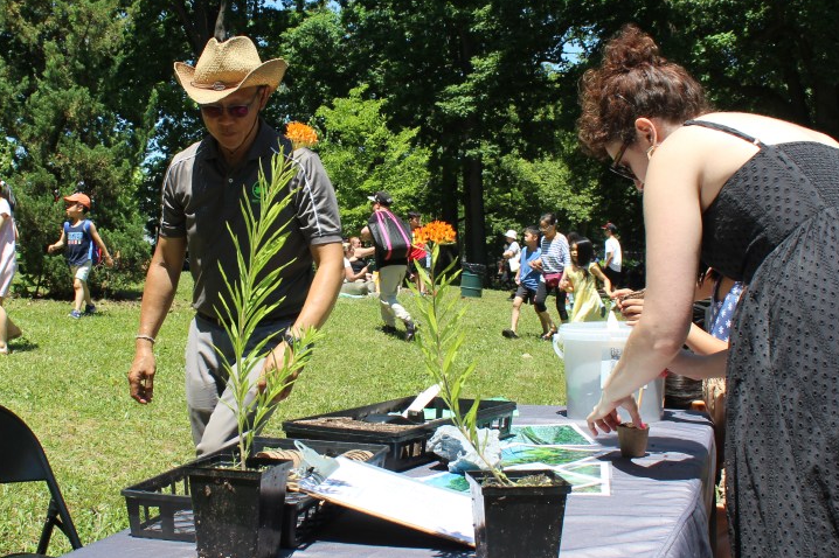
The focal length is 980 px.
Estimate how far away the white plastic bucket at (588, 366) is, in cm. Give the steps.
Edge pixels: (619, 320), (571, 420)
True span: about 33.6 cm
Apparent span = sqrt((619 - 571)^2 + (420 - 320)^2) = 111 px
Distance = focal length * true span / apparent span = 980 * 33.6 / 111 = 296.6 cm
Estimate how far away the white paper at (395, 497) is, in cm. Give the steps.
Edge pixels: (295, 470), (474, 523)
True span: about 36.4 cm
Apparent span = sqrt((474 - 295)^2 + (523 - 470)^2) = 187 px
Distance = focal length * true span / apparent span = 980 * 36.4 / 187 = 190.8 cm
